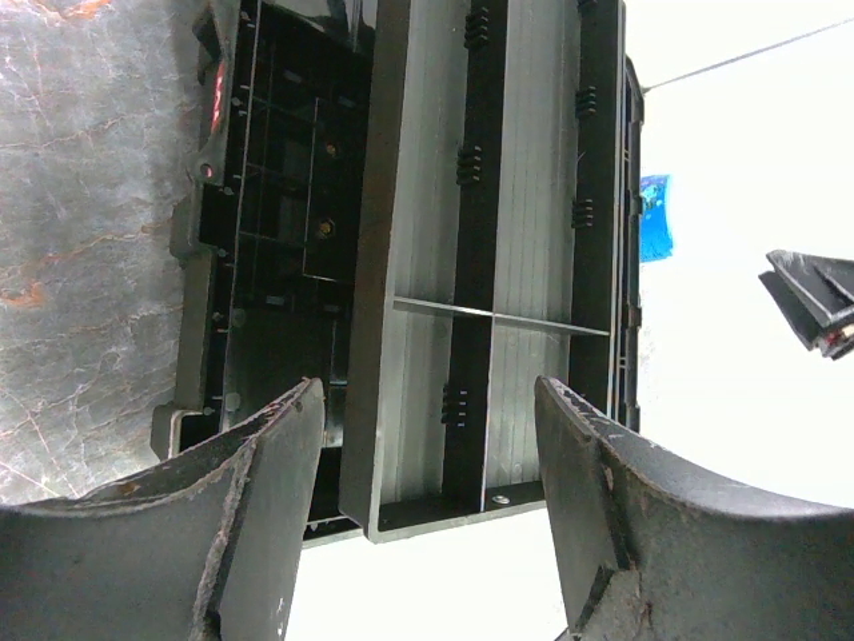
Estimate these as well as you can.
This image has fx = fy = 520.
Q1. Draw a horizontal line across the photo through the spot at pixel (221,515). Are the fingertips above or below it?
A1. Above.

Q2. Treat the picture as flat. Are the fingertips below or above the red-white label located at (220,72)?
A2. Below.

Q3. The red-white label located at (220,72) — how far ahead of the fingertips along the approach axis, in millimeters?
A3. Around 163 millimeters.

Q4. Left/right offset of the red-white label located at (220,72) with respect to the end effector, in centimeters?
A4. Left: 9.7 centimeters.

